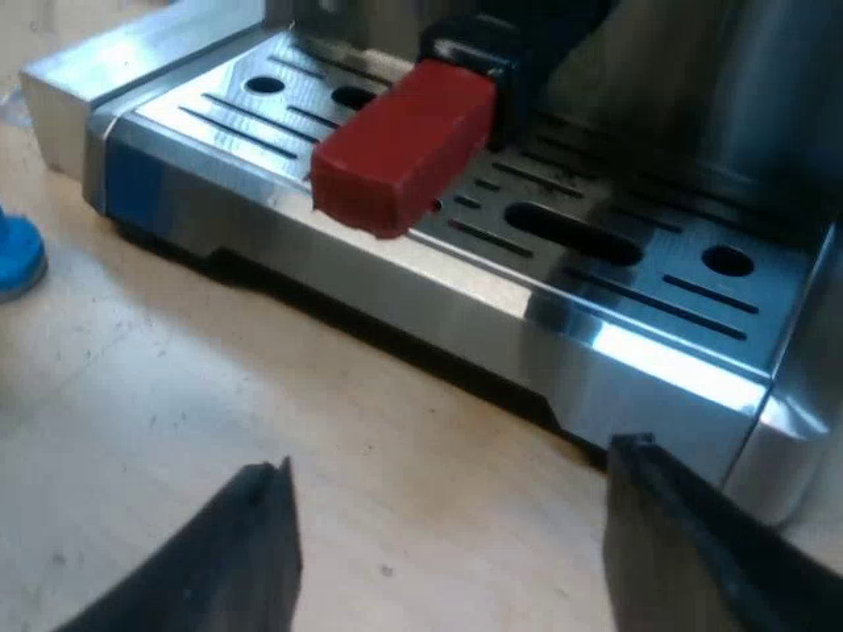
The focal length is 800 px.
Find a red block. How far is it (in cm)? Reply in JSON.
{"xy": [382, 170], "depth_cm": 16.9}
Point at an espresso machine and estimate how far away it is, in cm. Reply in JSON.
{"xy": [630, 260], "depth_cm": 30.4}
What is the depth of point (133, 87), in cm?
38.7
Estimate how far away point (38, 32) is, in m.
0.45
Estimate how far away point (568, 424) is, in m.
0.29
